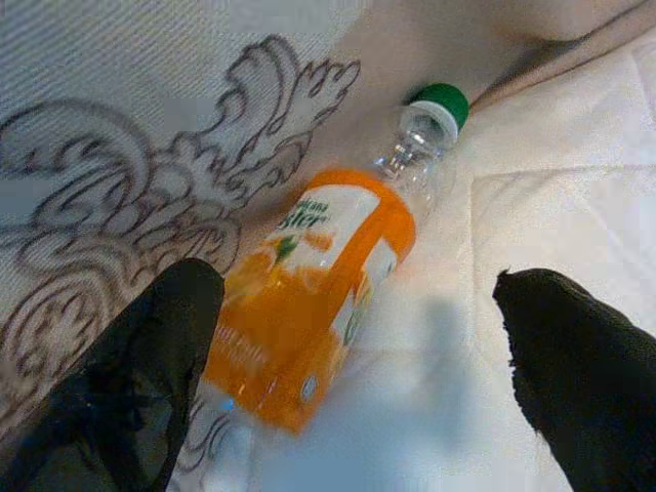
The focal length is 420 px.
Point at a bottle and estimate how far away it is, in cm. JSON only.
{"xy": [299, 292], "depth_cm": 14.8}
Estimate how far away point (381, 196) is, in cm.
17.3
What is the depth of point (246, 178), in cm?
14.0
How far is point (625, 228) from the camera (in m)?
0.190
